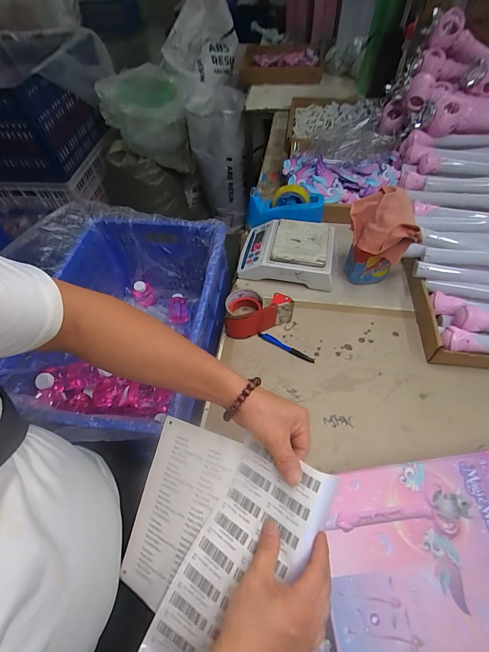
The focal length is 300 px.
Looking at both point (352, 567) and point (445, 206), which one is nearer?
point (352, 567)

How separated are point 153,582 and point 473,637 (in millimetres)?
372

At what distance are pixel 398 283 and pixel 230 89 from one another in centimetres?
164.5

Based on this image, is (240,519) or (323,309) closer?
(240,519)

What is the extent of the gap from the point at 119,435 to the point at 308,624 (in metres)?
0.340

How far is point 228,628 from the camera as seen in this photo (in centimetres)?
26.3

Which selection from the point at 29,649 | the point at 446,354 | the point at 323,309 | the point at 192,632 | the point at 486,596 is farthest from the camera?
the point at 323,309

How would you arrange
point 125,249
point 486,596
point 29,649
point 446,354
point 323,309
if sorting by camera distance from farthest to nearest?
point 125,249 > point 323,309 > point 446,354 > point 486,596 > point 29,649

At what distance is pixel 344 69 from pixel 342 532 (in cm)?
199.6

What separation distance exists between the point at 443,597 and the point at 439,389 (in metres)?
0.327

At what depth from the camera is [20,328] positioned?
10.32 inches

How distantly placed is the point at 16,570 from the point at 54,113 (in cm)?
202.8

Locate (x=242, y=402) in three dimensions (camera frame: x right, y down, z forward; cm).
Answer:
(-0.2, 8.6, 34.0)

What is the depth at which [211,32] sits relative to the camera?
178.2 centimetres

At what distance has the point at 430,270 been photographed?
2.158 ft

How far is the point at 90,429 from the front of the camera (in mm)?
470

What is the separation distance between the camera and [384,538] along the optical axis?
39.1 centimetres

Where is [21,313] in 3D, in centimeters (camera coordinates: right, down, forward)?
(-19.1, -1.1, 26.1)

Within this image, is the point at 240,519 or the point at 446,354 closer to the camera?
the point at 240,519

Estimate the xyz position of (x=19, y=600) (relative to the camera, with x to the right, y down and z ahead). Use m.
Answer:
(-0.163, 0.200, 0.221)

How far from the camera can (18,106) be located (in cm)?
139.3

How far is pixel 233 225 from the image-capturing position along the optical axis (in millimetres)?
2005

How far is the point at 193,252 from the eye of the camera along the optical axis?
2.633 ft
